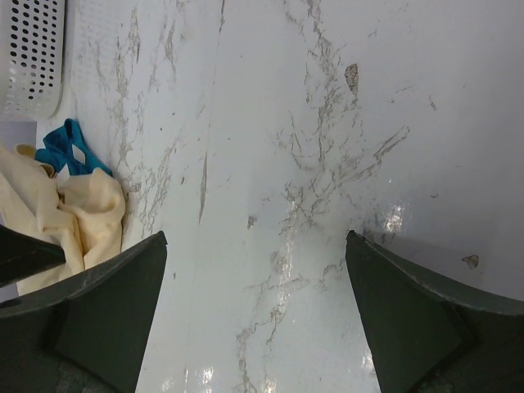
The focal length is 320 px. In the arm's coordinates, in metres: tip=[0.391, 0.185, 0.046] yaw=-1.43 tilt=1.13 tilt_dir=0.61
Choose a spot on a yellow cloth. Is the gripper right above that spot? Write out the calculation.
Yellow cloth: pixel (77, 214)
Where the gripper would land: (301, 238)
Error right in the image ≈ -0.271 m
Error up in the image ≈ 0.018 m
Image right, in the arm's axes = (cos(yaw), sin(yaw)) = (cos(-1.43), sin(-1.43)) = (0.140, -0.990)
Image up, in the arm's axes = (-sin(yaw), cos(yaw)) = (0.990, 0.140)
Move = error right × image right + error up × image up = -0.271 × (0.140, -0.990) + 0.018 × (0.990, 0.140) = (-0.020, 0.271) m
New position = tip + move = (0.391, 0.185) + (-0.020, 0.271) = (0.371, 0.456) m
Length of the move = √((-0.020)² + 0.271²) = 0.272 m
Lined up (within 0.02 m)? 0.272 ≥ 0.02, so no
